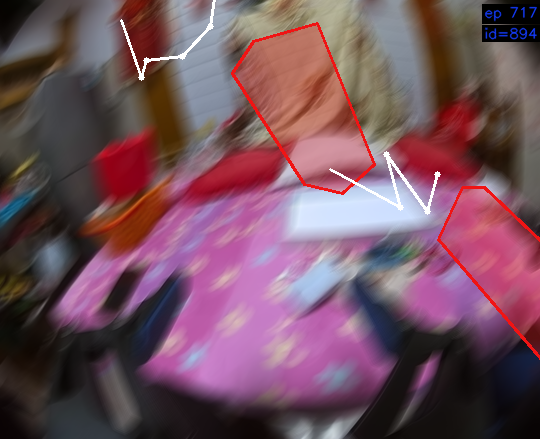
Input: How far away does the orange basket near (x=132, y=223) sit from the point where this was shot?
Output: 50.4 centimeters
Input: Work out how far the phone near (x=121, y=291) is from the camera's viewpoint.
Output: 36.6 centimeters
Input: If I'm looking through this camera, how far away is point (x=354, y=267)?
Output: 29.3 centimeters
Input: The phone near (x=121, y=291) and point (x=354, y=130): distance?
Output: 130.7 centimeters
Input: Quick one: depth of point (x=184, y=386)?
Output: 19.7 centimeters
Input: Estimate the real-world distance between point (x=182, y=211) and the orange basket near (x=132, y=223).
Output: 18.4 centimeters
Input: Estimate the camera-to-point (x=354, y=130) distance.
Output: 107.8 centimeters
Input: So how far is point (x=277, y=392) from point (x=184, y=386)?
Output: 12.6 centimeters
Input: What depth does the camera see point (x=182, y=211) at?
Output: 65.3 centimeters
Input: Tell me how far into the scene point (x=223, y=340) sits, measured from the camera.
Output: 25.8 centimeters
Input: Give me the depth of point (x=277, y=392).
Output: 18.3 centimeters
